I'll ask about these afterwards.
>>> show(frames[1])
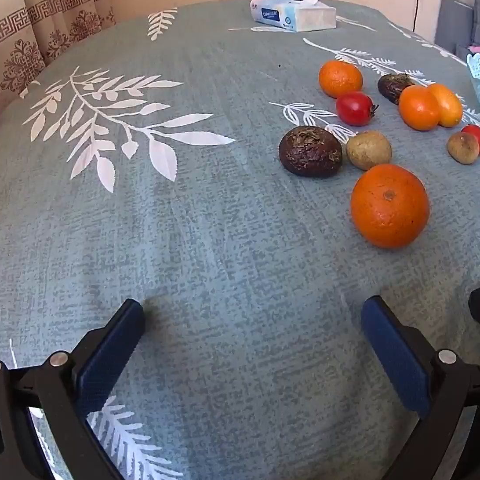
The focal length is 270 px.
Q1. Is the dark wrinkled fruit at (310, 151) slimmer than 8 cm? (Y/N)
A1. Y.

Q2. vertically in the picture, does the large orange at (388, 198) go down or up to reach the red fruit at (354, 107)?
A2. Up.

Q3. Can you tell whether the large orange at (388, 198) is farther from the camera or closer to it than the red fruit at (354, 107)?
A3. Closer.

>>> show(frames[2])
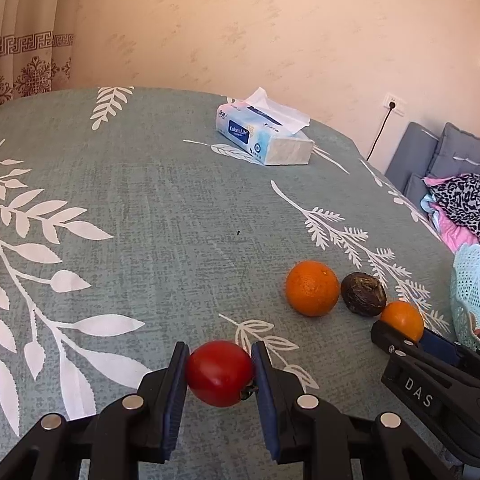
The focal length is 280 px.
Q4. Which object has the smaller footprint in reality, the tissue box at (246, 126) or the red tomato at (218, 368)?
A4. The red tomato.

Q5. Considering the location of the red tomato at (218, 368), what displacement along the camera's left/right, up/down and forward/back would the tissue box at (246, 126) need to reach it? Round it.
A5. Left by 4 cm / down by 24 cm / back by 22 cm.

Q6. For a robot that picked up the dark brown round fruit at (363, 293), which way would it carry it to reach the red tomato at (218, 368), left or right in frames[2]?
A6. Left.

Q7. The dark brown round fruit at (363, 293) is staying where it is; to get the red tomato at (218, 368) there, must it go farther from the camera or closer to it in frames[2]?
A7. Farther.

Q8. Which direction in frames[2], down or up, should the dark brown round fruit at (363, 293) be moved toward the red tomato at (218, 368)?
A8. Down.

